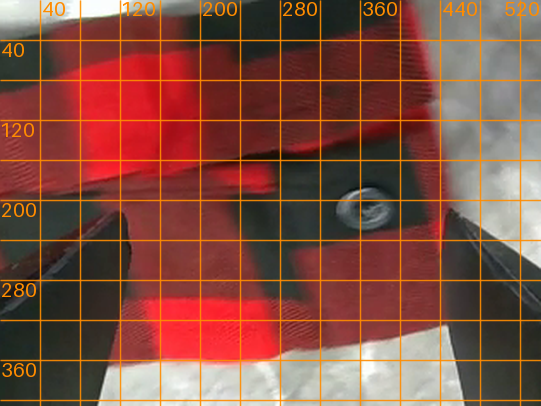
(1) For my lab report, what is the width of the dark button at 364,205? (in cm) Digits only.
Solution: 1.4
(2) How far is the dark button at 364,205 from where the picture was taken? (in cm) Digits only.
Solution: 16.3
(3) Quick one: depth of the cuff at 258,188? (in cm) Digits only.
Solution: 16.2
